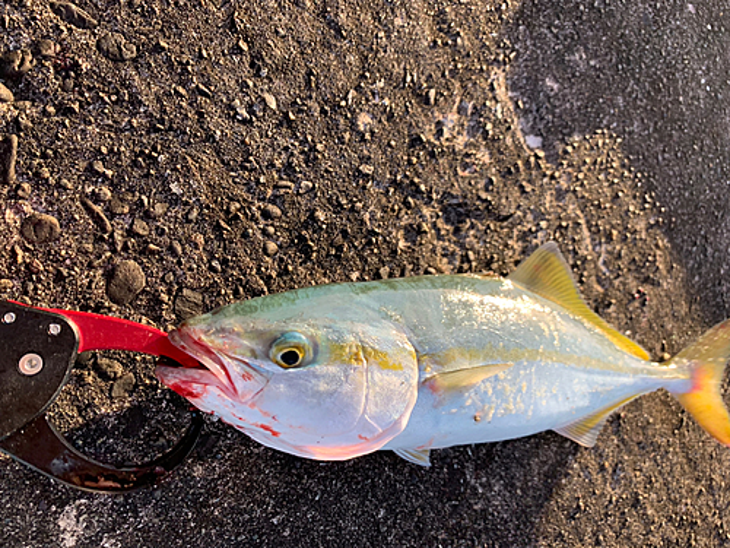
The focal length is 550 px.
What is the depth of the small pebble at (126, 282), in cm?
32.1
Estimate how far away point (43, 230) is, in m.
0.312
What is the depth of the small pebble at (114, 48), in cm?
32.1
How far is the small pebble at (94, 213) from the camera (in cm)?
31.9
